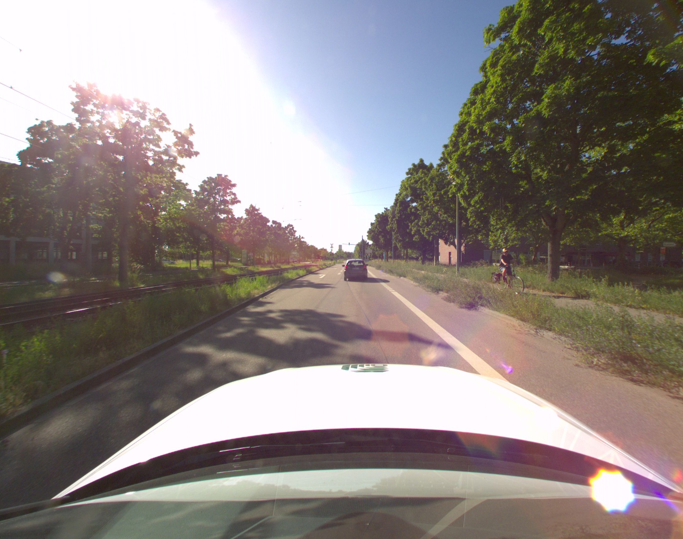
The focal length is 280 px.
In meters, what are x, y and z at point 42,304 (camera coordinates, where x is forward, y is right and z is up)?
(11.68, -11.35, -1.31)

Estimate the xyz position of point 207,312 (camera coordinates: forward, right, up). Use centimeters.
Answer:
(763, -344, -110)

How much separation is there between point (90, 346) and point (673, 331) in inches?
309

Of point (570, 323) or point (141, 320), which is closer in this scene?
point (570, 323)

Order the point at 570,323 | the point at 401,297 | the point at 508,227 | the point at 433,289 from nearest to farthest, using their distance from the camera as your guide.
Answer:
the point at 570,323, the point at 401,297, the point at 433,289, the point at 508,227

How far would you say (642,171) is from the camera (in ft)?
23.8

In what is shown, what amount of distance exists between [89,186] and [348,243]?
63.8m

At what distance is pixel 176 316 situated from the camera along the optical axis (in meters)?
6.85

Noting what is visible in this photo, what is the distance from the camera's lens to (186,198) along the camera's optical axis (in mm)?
22946

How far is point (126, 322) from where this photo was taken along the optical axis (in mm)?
5725

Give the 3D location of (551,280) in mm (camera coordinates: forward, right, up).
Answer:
(11853, 9297, -488)

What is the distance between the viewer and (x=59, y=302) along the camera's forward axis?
12272 millimetres

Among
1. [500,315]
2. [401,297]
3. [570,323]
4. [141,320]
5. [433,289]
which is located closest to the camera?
[570,323]

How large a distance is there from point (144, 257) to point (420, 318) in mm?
54509

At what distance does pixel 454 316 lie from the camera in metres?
7.03

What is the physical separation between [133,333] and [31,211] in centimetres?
3056

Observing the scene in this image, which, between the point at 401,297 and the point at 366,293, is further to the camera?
the point at 366,293

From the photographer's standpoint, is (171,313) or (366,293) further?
(366,293)

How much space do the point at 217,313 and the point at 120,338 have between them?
2767 millimetres

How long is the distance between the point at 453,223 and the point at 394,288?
38.7ft

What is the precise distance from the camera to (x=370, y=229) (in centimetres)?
6107

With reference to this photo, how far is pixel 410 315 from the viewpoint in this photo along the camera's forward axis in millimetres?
7368

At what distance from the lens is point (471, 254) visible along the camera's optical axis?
5622 centimetres
